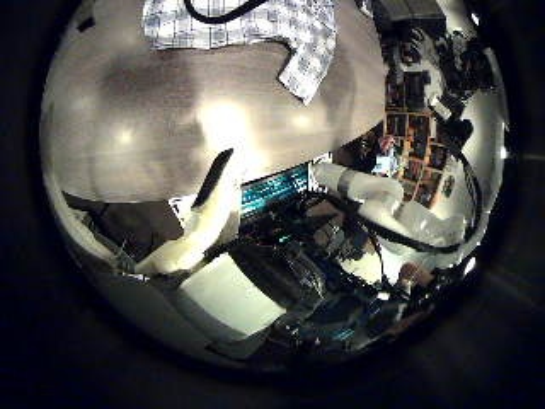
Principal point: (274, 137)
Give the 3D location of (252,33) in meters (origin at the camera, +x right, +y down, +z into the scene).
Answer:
(-0.044, -0.211, 0.212)

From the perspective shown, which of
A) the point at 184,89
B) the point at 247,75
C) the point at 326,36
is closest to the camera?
the point at 184,89

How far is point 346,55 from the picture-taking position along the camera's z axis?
0.385 m

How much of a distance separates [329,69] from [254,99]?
0.265m

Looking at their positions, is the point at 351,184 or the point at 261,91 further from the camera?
the point at 351,184

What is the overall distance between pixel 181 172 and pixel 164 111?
11.4cm

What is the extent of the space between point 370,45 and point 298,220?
90.6 cm

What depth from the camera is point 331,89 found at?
36.0 cm

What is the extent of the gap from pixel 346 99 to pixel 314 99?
169mm

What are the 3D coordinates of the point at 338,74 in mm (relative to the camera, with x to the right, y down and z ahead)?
(208, -210, 370)

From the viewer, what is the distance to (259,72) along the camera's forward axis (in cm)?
24.9

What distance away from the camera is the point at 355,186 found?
338 mm

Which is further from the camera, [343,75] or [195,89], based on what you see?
[343,75]

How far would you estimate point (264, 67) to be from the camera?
0.252 metres

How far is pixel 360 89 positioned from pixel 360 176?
0.350m

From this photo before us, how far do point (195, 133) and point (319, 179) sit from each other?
1.423 ft

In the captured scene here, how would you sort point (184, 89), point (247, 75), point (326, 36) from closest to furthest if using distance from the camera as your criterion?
point (184, 89), point (247, 75), point (326, 36)

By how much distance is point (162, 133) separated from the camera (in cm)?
17.7

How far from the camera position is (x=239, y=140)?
0.821 feet

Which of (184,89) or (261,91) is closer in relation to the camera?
(184,89)

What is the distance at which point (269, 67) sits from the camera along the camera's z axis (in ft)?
0.846

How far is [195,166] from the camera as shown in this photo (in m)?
0.213

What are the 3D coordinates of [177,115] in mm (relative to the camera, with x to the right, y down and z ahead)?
(-167, -40, 188)
